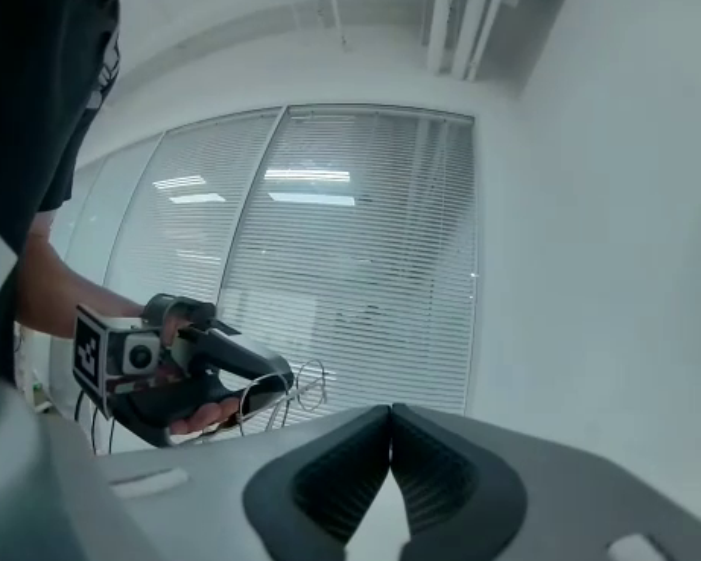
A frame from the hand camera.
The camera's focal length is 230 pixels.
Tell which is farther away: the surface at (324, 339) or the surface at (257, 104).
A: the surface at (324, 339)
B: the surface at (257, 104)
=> B: the surface at (257, 104)
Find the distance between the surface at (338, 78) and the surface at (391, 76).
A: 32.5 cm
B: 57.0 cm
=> A: 32.5 cm
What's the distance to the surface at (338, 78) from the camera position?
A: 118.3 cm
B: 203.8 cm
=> A: 118.3 cm
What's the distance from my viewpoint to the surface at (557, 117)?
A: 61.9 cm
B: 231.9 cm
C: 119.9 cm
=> A: 61.9 cm
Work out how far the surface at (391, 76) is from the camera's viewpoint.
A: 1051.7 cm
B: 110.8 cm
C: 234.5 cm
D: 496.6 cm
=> B: 110.8 cm
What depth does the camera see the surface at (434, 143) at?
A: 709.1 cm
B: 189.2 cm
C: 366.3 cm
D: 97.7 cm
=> D: 97.7 cm
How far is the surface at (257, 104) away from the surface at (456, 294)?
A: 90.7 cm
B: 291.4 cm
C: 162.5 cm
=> C: 162.5 cm
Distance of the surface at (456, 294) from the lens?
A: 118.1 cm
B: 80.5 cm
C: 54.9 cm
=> B: 80.5 cm
